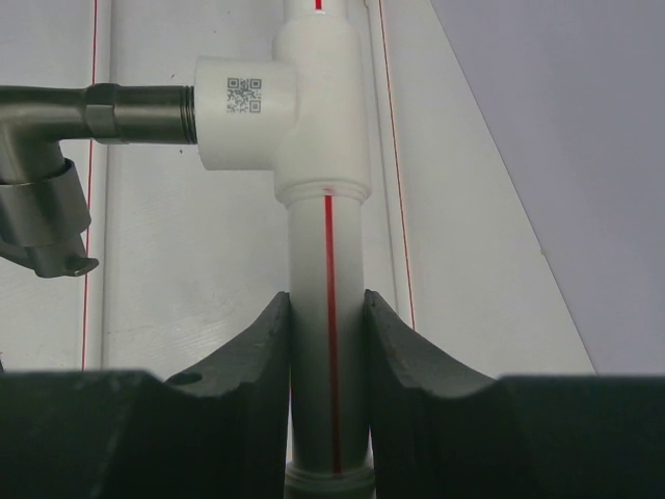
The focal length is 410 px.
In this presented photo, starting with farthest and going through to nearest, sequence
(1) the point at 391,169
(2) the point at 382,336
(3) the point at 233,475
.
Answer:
(1) the point at 391,169 > (2) the point at 382,336 > (3) the point at 233,475

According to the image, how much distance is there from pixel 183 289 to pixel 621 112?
0.548 metres

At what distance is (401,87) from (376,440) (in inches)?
23.83

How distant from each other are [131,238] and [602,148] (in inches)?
22.74

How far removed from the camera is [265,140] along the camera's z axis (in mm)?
106

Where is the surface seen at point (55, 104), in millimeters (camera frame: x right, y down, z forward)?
(-73, -40, 104)

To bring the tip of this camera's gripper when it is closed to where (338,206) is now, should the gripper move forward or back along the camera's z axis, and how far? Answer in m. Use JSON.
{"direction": "back", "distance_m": 0.037}

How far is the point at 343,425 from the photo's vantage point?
0.105m

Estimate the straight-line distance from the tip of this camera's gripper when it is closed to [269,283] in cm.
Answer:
36.1

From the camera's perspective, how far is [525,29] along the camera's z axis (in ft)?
1.679

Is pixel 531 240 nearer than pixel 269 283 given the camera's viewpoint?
No

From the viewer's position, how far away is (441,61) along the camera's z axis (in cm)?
63.9

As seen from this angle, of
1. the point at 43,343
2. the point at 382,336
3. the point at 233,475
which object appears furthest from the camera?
the point at 43,343

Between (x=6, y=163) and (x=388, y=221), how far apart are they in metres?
0.491

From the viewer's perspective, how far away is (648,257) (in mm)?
464

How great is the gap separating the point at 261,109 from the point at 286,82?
0.43 inches

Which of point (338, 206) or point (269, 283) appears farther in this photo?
point (269, 283)

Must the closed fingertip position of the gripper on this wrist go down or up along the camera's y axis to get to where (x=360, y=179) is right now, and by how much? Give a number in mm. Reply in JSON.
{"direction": "up", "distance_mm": 39}

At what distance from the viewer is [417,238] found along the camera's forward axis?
1.863ft

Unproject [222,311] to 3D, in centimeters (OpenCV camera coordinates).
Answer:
(-13.2, 6.7, 48.1)

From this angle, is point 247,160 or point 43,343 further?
point 43,343

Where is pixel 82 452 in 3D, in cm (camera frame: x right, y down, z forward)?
(-1.8, 1.4, 2.8)

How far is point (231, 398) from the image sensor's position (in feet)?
0.178

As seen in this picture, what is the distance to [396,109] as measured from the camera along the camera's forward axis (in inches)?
23.54

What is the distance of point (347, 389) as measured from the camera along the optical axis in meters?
0.107

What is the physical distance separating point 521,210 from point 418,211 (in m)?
0.183

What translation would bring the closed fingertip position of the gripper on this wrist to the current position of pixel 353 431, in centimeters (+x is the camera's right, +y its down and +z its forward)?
(0.8, 3.0, -4.3)
